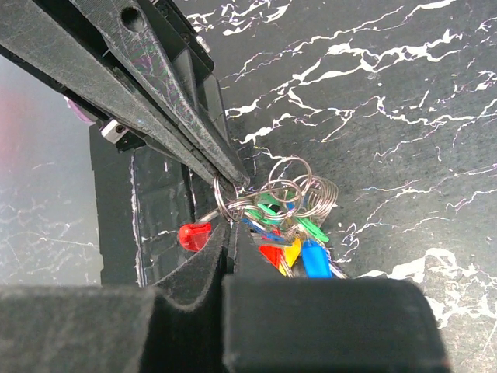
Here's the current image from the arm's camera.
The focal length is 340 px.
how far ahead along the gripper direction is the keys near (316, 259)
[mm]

51mm.

